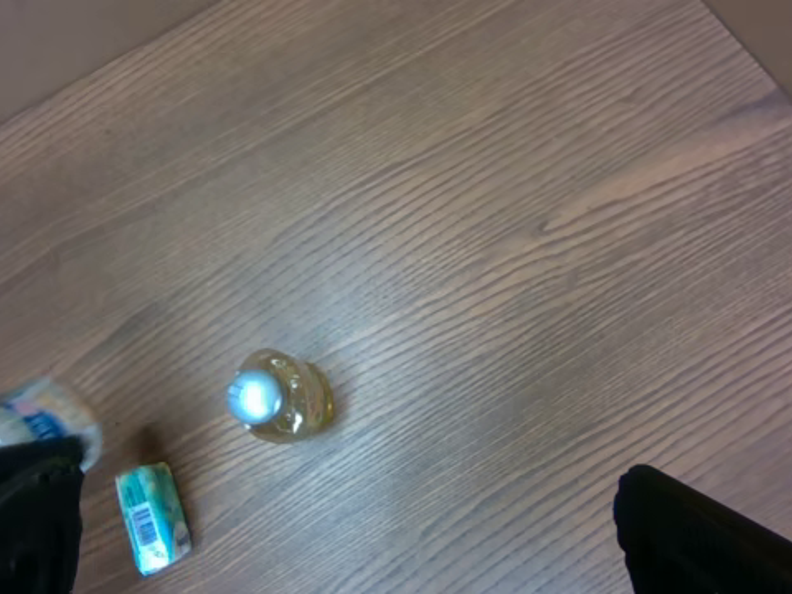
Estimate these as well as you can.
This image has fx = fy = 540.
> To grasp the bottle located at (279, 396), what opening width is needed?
6.3 cm wide.
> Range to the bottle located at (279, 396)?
It's roughly 37.1 cm from the lens.
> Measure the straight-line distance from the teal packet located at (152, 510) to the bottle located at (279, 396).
Around 14.0 cm, point to point.
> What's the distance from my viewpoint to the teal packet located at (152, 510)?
I'd say 40.2 cm.
